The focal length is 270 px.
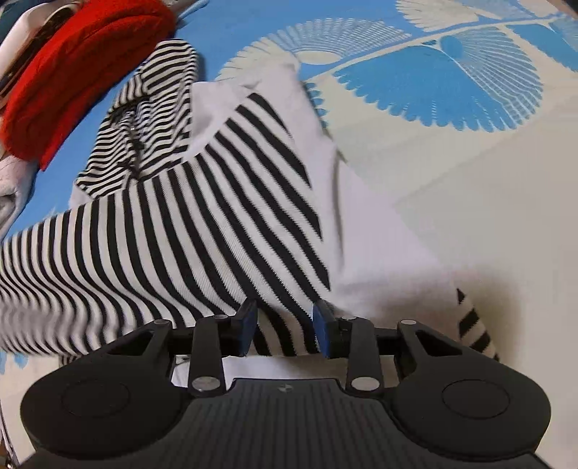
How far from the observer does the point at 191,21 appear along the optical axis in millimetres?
490

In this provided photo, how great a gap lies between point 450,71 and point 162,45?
0.423 meters

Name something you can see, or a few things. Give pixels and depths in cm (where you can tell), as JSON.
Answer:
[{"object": "striped garment", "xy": [217, 224]}, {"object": "bedspread", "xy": [470, 162], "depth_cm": 17.4}]

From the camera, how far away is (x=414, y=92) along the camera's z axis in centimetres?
21.1

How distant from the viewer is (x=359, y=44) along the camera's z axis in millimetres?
257

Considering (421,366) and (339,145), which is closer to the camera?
(421,366)

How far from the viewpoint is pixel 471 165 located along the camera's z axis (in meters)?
0.173

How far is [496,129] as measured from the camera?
17.2 centimetres

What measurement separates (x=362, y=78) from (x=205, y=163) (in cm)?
18.2

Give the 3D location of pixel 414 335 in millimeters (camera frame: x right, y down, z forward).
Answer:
(42, 31, 79)

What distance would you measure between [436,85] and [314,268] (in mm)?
218

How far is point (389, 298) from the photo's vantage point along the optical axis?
0.151 metres

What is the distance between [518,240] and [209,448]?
21.6 centimetres

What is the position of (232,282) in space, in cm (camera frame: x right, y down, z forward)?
(-3.8, 2.8, 18.9)

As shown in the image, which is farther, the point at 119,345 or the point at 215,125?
the point at 215,125

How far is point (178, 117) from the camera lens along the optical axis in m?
0.292

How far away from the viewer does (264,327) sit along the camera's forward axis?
0.580ft

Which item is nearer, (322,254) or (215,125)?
(322,254)
